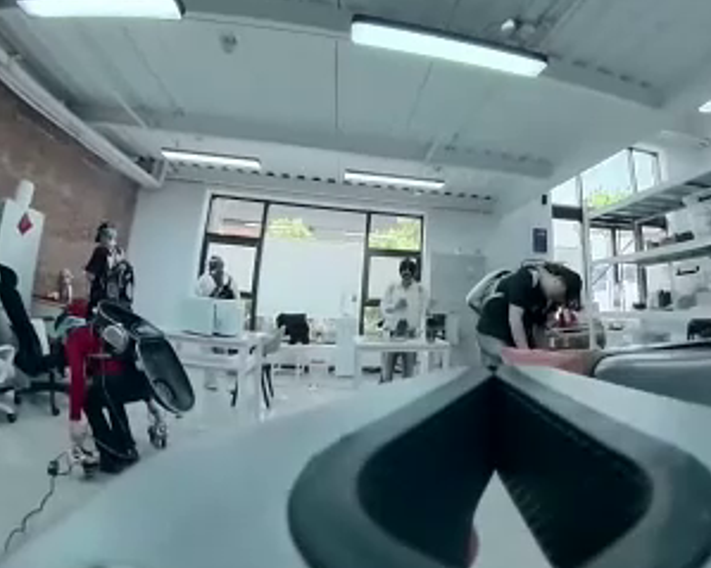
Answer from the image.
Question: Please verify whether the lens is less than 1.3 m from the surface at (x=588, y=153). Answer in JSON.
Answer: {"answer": false}

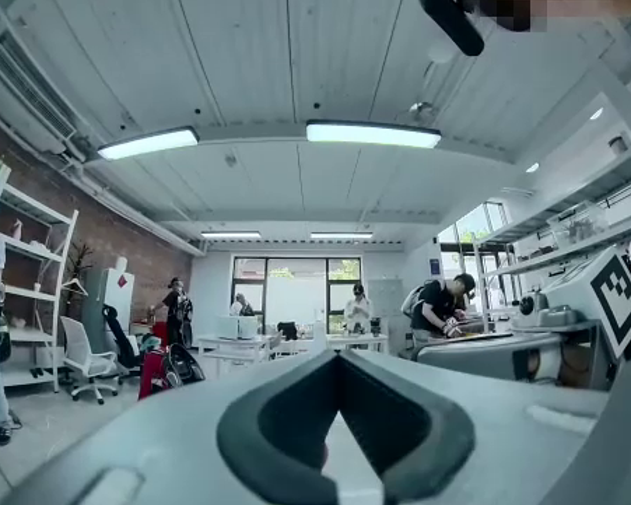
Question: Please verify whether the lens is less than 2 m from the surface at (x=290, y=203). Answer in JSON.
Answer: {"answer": false}

